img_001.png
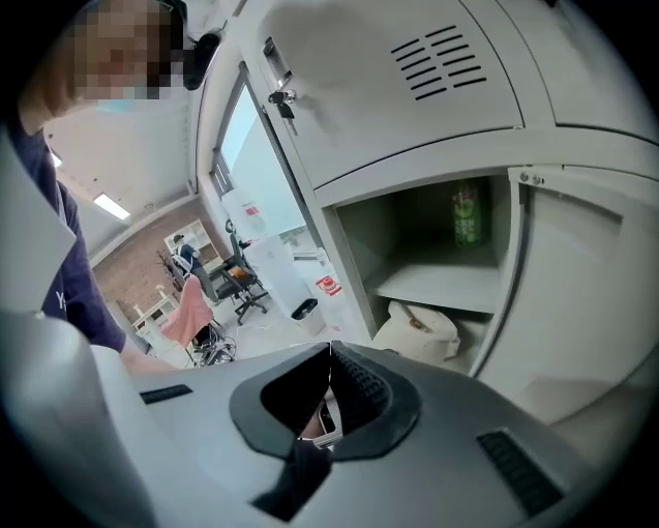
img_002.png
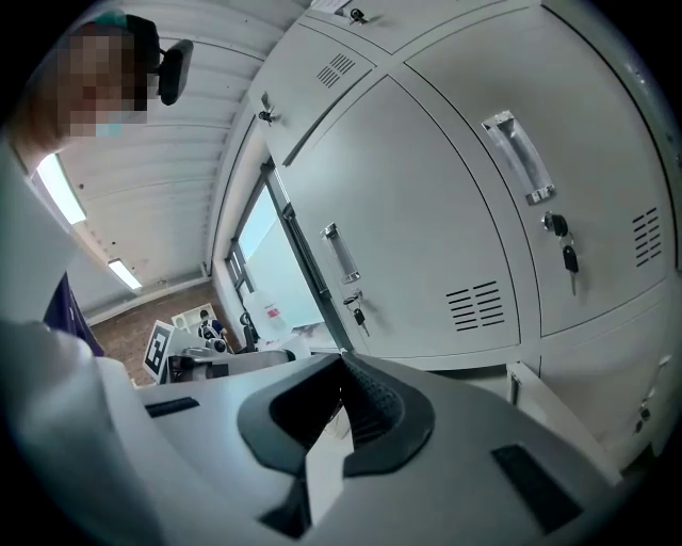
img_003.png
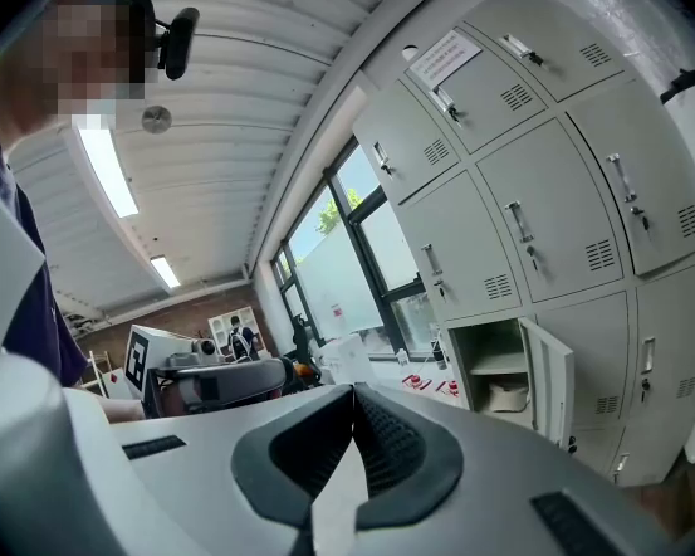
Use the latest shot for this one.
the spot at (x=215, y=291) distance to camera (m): 3.780
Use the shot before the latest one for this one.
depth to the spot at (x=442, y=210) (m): 0.166
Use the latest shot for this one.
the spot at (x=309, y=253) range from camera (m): 2.715
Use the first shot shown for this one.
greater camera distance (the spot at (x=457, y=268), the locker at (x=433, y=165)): spot at (x=457, y=268)
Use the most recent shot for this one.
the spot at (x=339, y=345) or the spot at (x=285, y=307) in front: spot at (x=339, y=345)
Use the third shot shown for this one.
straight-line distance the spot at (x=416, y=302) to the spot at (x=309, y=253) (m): 1.707
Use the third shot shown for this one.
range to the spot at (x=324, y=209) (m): 2.236
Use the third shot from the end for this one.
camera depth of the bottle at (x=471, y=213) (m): 0.266
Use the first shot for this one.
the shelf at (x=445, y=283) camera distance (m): 0.265
